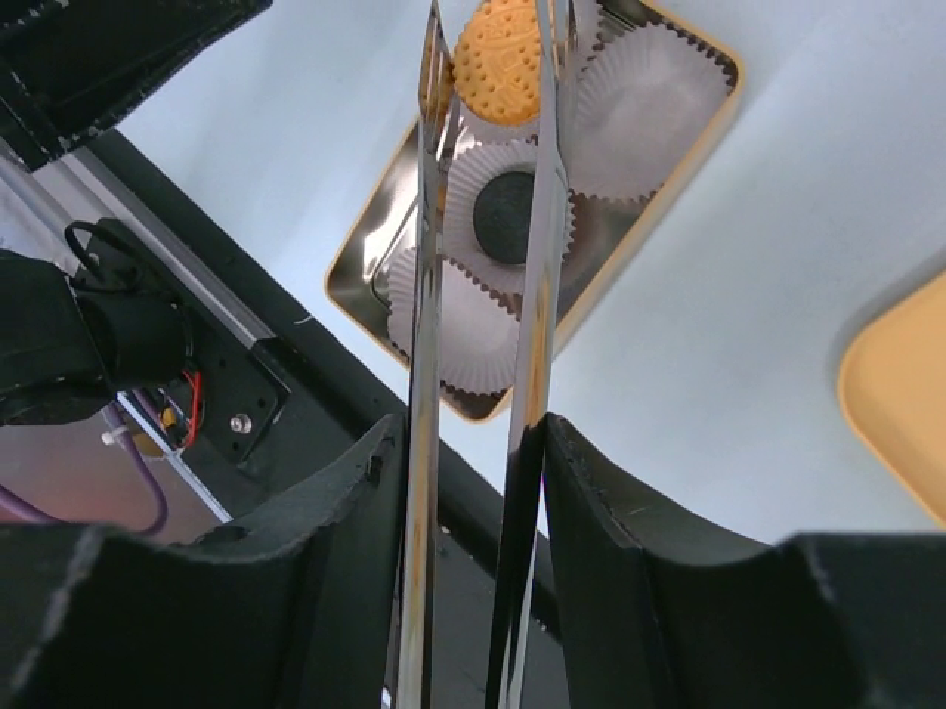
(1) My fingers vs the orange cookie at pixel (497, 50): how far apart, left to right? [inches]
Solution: Right 0.3 inches.
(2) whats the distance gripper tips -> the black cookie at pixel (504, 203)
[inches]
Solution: ~6.7 inches.
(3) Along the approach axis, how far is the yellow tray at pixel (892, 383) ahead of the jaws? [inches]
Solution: ~2.6 inches.
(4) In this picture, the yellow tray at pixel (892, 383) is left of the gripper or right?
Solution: Right.
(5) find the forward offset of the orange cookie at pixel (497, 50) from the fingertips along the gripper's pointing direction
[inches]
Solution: ~5.3 inches.
